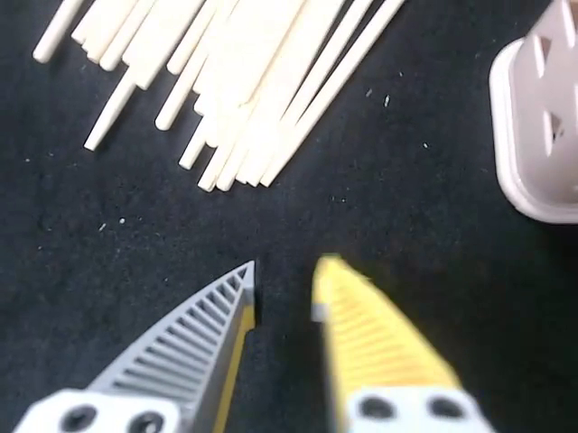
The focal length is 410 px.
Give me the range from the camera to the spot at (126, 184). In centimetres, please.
16.3 cm.
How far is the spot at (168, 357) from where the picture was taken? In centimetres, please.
9.0 cm.
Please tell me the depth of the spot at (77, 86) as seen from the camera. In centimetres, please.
17.3 cm.
